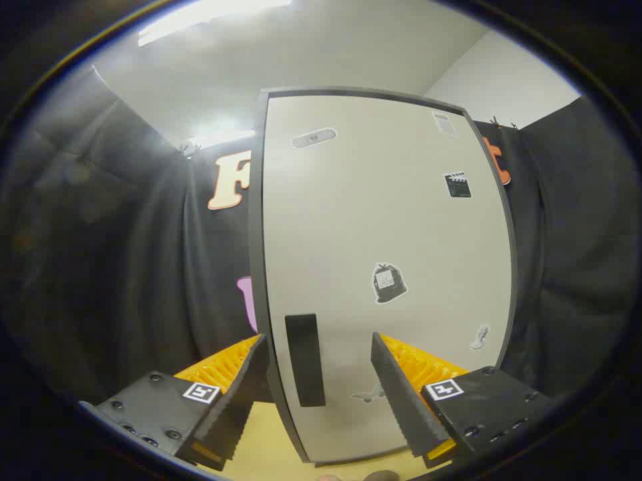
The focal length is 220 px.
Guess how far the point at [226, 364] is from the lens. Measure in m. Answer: I'd estimate 0.092 meters.
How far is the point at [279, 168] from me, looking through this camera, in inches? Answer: Maybe 8.5 inches.
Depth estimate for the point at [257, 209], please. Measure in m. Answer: Somewhere near 0.205 meters.
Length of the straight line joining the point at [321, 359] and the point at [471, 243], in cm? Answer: Around 22.1 centimeters.
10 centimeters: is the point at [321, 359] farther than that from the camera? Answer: Yep
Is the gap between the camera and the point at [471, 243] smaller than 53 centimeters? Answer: Yep
